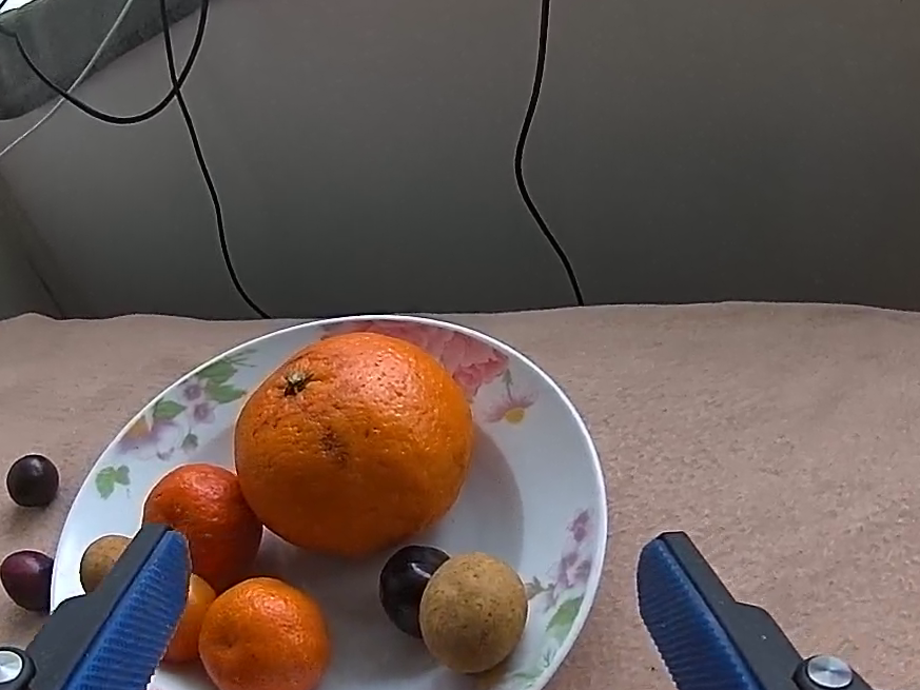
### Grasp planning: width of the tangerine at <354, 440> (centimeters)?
7.0 centimeters

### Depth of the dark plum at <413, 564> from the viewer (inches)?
6.8 inches

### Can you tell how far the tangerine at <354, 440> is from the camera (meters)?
0.170 meters

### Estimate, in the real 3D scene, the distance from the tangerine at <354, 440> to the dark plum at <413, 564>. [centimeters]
3.8 centimeters

